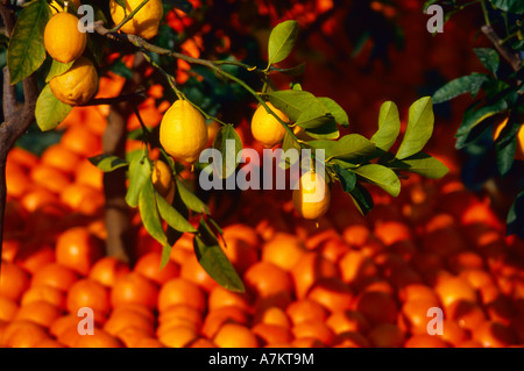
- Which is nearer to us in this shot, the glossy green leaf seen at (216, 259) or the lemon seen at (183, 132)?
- the lemon
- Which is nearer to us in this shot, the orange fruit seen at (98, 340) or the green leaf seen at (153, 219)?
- the green leaf
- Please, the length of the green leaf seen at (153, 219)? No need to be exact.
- 0.1 meters
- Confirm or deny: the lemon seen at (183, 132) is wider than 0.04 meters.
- yes
